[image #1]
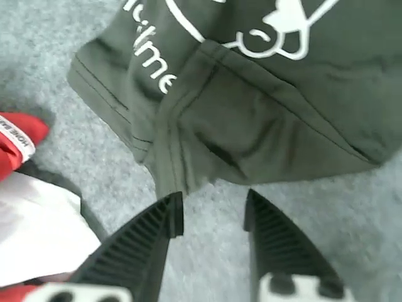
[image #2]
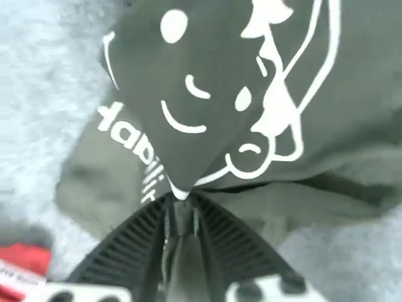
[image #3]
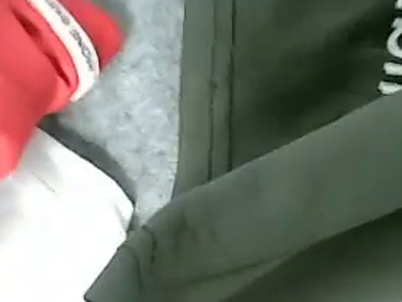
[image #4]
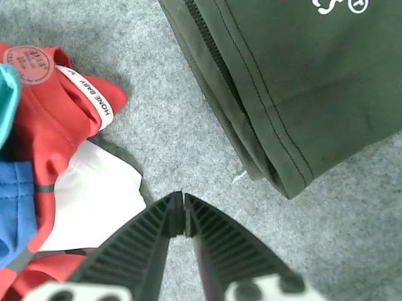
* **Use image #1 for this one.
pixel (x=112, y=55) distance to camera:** 199mm.
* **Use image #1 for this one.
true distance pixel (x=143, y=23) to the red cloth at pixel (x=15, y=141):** 114mm.
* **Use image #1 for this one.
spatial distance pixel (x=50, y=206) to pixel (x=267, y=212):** 163mm.
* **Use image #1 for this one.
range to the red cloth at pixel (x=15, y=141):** 184mm.
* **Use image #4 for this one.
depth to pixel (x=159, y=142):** 206mm.
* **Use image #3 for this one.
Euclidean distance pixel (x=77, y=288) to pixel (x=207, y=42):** 91mm.
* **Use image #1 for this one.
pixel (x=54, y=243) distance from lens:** 202mm.
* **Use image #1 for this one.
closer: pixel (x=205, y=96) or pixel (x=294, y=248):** Pixel (x=294, y=248).
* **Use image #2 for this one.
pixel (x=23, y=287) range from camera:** 175mm.
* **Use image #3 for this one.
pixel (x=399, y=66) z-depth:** 208mm.
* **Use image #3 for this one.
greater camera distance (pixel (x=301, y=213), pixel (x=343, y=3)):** Pixel (x=343, y=3).
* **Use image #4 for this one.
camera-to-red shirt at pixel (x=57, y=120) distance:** 158mm.
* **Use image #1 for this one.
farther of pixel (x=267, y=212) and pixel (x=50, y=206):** Pixel (x=50, y=206).
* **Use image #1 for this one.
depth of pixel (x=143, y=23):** 192mm.
